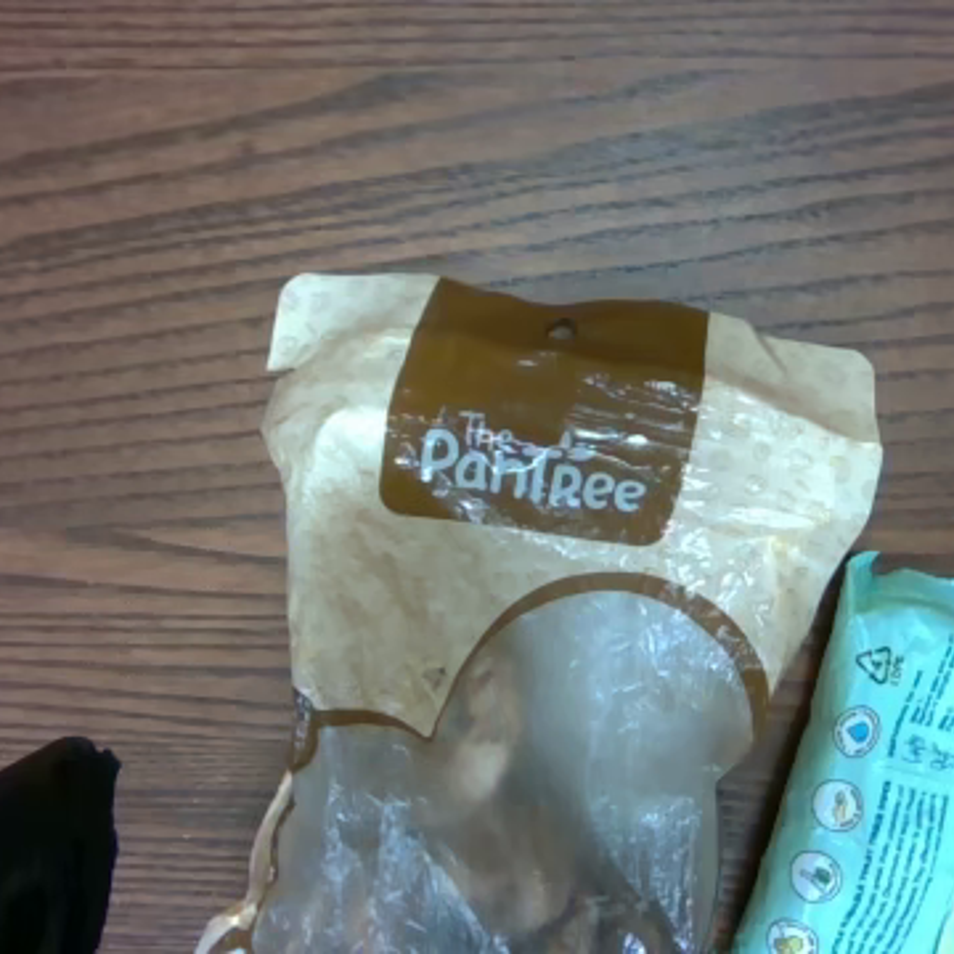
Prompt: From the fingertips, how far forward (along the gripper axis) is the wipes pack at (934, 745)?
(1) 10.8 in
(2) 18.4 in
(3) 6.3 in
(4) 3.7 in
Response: 4

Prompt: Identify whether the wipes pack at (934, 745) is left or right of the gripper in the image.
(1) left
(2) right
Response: 2

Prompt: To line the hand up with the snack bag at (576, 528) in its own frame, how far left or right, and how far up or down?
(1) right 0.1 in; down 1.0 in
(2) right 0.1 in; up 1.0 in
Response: 1

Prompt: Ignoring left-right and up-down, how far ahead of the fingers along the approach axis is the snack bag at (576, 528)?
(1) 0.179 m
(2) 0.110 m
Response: 2

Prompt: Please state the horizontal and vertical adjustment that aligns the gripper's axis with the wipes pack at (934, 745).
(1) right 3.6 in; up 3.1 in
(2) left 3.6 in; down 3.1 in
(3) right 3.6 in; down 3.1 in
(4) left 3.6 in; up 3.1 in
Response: 3

